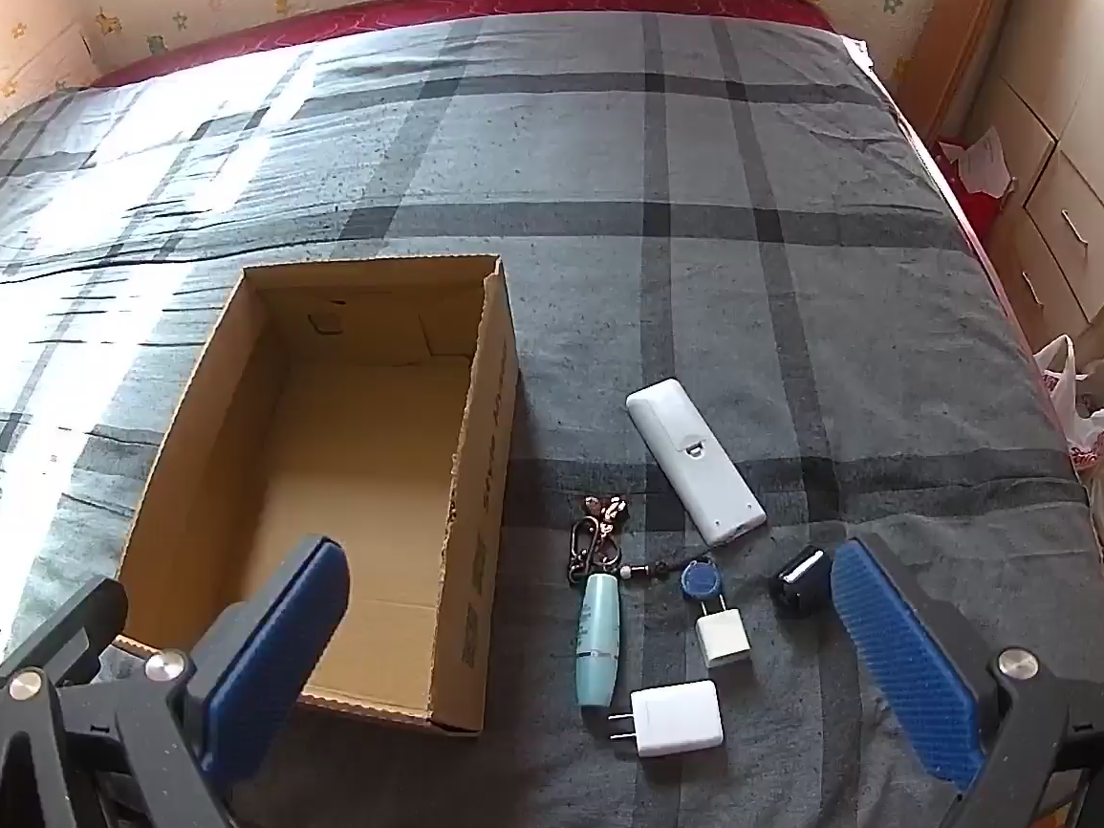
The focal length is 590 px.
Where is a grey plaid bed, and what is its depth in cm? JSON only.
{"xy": [702, 165], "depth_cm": 64.1}
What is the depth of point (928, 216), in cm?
57.8
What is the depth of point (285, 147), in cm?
70.3
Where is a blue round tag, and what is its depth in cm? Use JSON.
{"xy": [702, 581], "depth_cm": 36.2}
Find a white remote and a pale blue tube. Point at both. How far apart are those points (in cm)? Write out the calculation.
White remote: pixel (697, 462), depth ≈ 40.8 cm
Pale blue tube: pixel (596, 641), depth ≈ 33.1 cm
Gap in the image plane ≈ 12.2 cm
Depth gap = 40.8 − 33.1 = 7.7 cm
Straight-line distance = √(gap in the image plane² + depth gap²) = √(12.2² + 7.7²) = 14.4 cm
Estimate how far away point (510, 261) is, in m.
0.55
